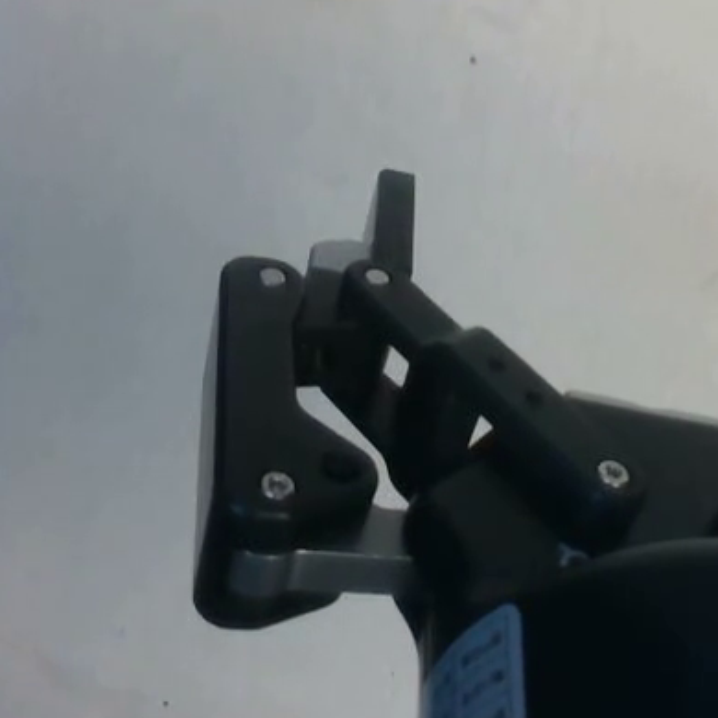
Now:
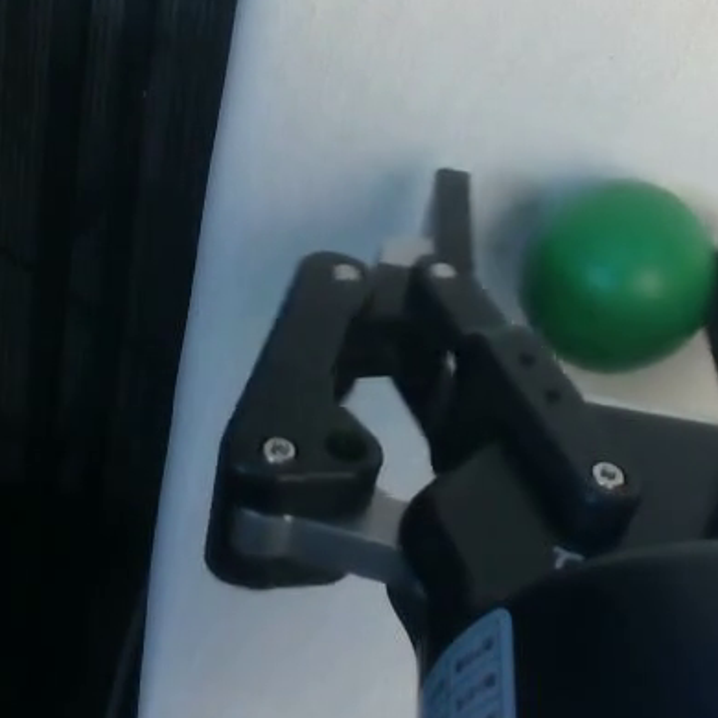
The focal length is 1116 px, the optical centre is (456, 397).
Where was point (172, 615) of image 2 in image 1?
out of view
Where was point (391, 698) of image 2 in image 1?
[150, 275]
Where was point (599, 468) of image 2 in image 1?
moved
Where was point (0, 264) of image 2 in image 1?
out of view
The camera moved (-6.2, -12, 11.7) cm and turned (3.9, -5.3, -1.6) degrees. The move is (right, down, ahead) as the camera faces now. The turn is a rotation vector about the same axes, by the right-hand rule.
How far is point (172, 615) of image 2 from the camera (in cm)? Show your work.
Match in image 1: out of view, so can't triangulate
Depth ≈ 36.0 cm
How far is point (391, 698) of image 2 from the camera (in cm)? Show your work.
Match in image 1: (150, 275)
Lens distortion: small
With the camera's turn undone = (150, 275) rotated by (-3.9, 5.3, 1.6) degrees = (262, 346)
Shift in y = 346 − 698 = -352 px
Pixels from centre = 346 − 397 = -51 px
Depth = (focal length × move down − pixels from centre × move ahead) / shift = (1116 × (-12) − (-51) × 11.7) / (-352) = (-13392 − (-596.7)) / (-352) = -12795.3 / (-352) = 36.4 cm
